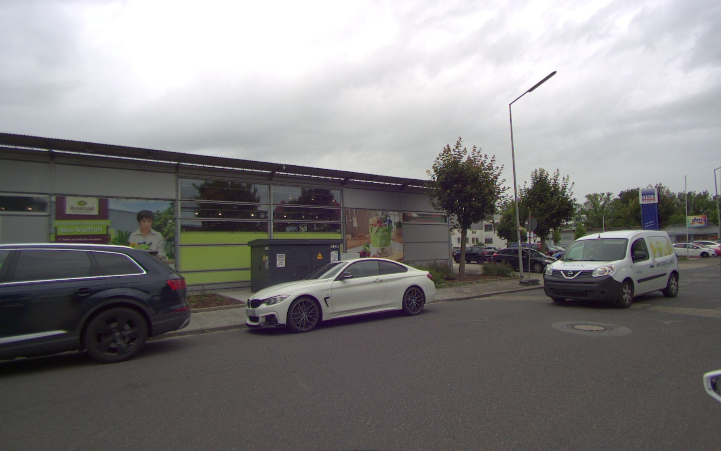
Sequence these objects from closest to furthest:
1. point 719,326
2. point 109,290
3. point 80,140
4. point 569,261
point 109,290 → point 719,326 → point 569,261 → point 80,140

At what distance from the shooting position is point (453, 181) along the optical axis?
723 inches

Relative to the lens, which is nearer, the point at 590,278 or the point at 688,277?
the point at 590,278

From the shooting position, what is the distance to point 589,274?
887 cm

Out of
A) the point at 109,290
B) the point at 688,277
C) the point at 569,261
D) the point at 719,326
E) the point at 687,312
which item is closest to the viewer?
the point at 109,290

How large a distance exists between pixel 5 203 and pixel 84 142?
289 cm

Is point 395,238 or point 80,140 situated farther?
point 395,238

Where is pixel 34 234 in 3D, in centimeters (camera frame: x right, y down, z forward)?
(-1068, 20, 1201)

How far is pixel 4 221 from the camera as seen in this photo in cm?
1165

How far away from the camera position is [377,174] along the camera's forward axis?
18.4 meters

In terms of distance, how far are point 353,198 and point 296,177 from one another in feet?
10.7

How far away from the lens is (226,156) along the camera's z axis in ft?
47.2

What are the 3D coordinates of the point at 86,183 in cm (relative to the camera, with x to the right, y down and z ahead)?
(-964, -150, 1286)

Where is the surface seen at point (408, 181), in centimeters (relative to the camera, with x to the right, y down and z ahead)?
(248, -245, 2012)

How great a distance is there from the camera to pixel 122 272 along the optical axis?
5545 mm

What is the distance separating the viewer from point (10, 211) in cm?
1173

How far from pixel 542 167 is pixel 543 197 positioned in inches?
89.3

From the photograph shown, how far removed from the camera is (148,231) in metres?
13.8

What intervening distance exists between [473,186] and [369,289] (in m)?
11.7

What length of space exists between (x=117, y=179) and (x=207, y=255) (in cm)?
408

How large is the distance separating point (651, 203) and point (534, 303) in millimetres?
30568

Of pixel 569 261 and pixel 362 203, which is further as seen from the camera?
pixel 362 203

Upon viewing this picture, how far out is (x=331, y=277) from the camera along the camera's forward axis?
768 cm
